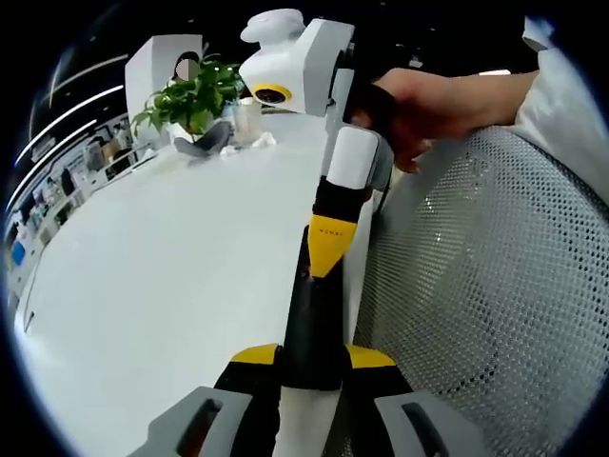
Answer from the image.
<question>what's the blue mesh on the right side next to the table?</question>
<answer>It's grey mesh, not blue.</answer>
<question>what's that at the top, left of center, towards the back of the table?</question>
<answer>a leafy green plant</answer>
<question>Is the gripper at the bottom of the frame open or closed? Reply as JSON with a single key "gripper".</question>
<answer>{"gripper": "open"}</answer>
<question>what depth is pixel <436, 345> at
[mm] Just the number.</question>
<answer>98</answer>
